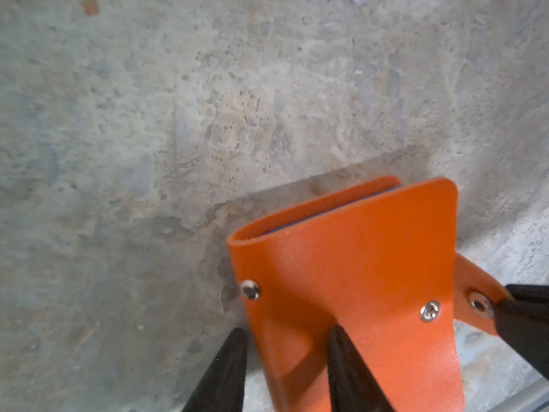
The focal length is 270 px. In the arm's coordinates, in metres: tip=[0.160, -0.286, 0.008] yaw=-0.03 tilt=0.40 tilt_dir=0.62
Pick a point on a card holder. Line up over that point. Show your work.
Card holder: pixel (352, 264)
Going straight down, the gripper lands at: (283, 342)
Error right in the image ~ 0.020 m
Error up in the image ~ 0.030 m
Image right, in the arm's axes = (cos(yaw), sin(yaw)) = (cos(-0.03), sin(-0.03)) = (1.000, -0.030)
Image up, in the arm's axes = (-sin(yaw), cos(yaw)) = (0.030, 1.000)
Move = error right * image right + error up * image up = 0.020 * (1.000, -0.030) + 0.030 * (0.030, 1.000) = (0.021, 0.029) m
Target = tip + move = (0.160, -0.286) + (0.021, 0.029) = (0.181, -0.257) m
Distance to move = sqrt(0.021**2 + 0.029**2) = 0.036 m
Lined up already (within 0.02 m)? 0.036 >= 0.02, so no
